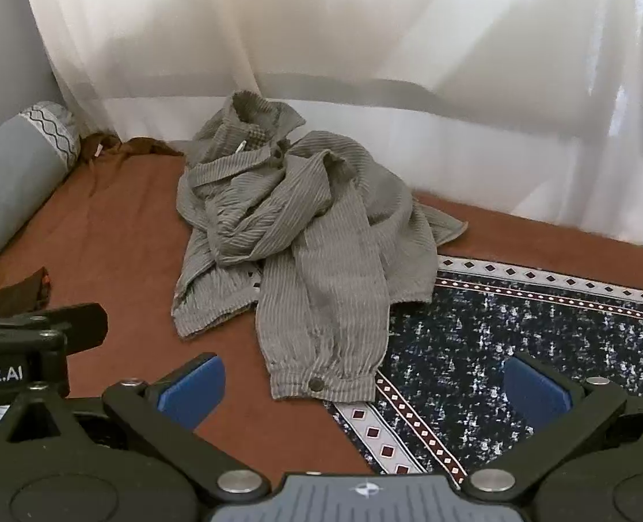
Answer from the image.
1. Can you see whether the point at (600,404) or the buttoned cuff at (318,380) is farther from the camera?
the buttoned cuff at (318,380)
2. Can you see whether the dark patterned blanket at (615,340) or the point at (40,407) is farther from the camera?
the dark patterned blanket at (615,340)
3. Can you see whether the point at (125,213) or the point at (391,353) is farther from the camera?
the point at (125,213)
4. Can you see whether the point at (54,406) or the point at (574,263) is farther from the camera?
the point at (574,263)
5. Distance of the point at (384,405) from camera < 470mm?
yes
